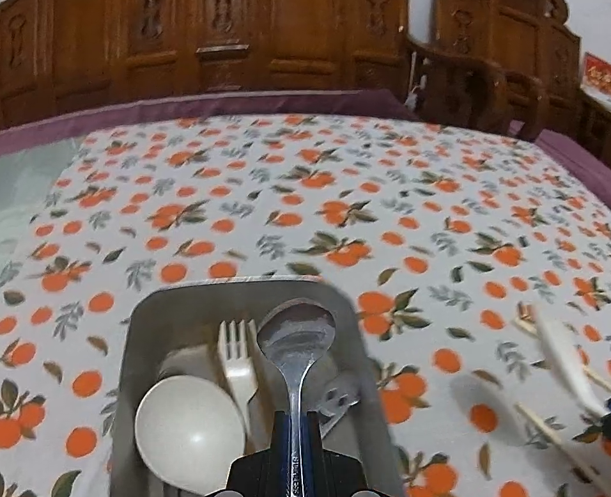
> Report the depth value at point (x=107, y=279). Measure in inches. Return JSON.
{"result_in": 11.6}
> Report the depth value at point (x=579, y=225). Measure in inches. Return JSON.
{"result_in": 18.1}
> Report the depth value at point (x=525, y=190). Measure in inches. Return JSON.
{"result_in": 20.1}
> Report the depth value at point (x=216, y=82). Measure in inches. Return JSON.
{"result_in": 45.0}
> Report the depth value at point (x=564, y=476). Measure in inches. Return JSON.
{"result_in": 7.2}
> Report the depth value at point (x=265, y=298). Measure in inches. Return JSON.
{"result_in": 9.0}
